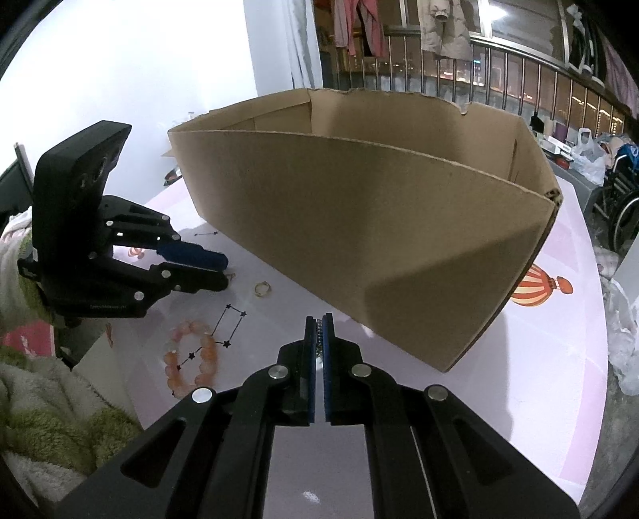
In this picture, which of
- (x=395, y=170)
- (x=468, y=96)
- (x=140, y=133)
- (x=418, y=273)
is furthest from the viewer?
(x=468, y=96)

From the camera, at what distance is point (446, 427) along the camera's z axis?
0.05 meters

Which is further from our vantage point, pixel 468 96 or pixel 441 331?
pixel 468 96

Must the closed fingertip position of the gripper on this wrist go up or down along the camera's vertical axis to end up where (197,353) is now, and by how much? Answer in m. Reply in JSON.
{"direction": "down", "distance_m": 0.025}

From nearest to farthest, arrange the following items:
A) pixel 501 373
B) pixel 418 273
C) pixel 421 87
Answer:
pixel 418 273 → pixel 501 373 → pixel 421 87

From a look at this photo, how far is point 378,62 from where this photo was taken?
1.64 metres

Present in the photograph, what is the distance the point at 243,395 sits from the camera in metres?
0.07

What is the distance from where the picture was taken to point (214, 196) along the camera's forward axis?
7.59 inches

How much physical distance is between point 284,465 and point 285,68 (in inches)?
62.25

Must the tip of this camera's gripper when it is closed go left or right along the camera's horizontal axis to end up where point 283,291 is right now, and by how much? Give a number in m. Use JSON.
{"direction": "left", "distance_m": 0.025}

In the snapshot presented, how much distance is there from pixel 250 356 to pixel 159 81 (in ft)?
5.57

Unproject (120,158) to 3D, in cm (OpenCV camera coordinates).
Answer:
(-117.8, -63.7, 101.8)

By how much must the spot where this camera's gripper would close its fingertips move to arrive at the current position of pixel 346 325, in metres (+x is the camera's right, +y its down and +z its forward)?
(0.018, 0.002, 0.025)

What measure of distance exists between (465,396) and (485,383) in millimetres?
17

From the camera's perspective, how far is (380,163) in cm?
7.0

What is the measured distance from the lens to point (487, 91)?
4.097 feet

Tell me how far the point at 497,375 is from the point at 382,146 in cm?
14.6

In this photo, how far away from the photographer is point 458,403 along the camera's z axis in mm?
59

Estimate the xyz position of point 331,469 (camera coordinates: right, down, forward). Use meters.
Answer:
(0.008, 0.105, 0.093)

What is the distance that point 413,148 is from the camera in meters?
0.26

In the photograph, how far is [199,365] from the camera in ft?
0.47

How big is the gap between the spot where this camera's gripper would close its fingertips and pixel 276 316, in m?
0.05

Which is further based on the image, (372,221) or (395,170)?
(372,221)

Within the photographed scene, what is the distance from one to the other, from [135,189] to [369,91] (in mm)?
1569

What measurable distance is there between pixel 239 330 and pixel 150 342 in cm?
8.2

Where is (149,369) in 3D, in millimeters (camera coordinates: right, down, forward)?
(-126, 80, 142)

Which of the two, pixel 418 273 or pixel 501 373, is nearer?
pixel 418 273
